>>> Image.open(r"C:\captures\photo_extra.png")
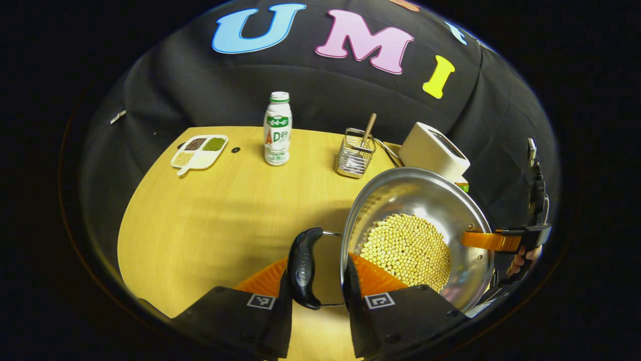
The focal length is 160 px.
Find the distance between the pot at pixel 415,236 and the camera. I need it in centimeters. 21.0 cm
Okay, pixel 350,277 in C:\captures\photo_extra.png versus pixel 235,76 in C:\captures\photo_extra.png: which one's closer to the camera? Pixel 350,277 in C:\captures\photo_extra.png
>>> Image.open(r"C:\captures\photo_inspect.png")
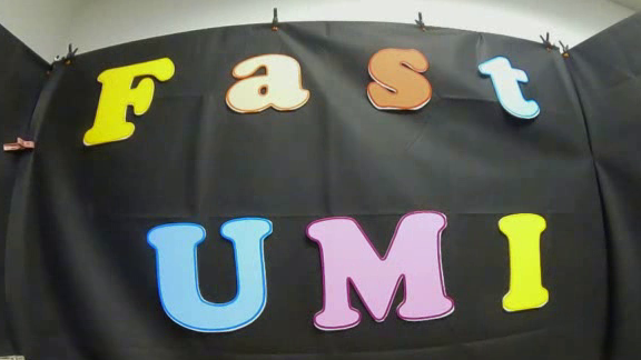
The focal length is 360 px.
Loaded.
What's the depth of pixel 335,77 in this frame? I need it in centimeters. 100.2 cm
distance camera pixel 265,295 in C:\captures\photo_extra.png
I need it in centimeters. 6.7 cm
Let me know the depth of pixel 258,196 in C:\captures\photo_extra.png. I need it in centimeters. 32.7 cm
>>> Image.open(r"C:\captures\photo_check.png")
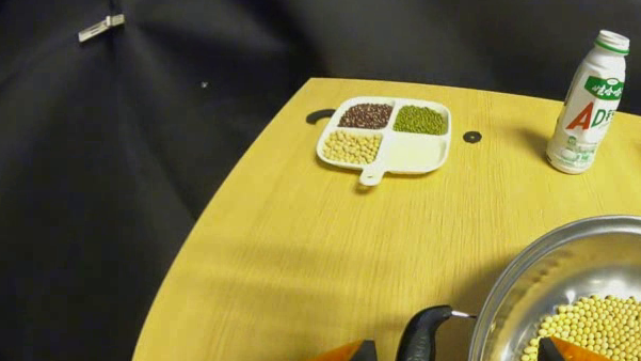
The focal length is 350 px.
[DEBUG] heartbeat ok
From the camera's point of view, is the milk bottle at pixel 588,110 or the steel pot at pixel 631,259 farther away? The milk bottle
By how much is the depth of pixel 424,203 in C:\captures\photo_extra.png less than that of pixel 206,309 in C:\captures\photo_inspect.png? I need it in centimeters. 56.0 cm
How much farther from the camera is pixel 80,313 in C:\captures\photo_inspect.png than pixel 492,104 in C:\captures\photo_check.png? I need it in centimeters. 25.6 cm
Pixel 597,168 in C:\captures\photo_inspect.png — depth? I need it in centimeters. 91.4 cm
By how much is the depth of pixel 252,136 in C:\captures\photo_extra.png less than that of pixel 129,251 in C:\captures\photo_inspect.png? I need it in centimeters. 33.9 cm
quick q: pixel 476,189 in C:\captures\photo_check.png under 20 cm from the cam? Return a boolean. False
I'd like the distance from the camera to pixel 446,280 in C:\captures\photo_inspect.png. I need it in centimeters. 81.4 cm
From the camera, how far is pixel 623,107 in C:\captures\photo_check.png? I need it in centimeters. 49.0 cm
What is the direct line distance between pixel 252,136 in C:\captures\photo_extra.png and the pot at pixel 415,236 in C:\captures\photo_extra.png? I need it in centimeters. 54.2 cm
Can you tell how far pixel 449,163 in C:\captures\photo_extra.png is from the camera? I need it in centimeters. 30.1 cm
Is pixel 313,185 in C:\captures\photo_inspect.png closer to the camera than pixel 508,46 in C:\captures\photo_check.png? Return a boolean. False
